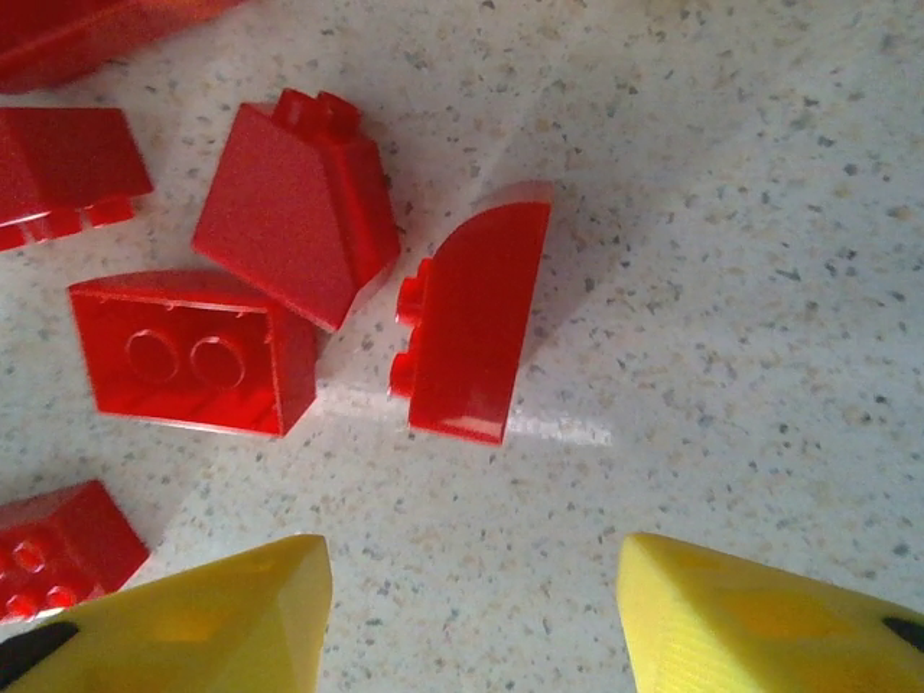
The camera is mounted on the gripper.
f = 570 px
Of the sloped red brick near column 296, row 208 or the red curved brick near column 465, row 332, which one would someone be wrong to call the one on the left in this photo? the red curved brick
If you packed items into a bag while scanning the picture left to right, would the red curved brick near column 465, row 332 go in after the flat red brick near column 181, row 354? yes
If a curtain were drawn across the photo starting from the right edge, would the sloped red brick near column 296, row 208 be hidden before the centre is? no
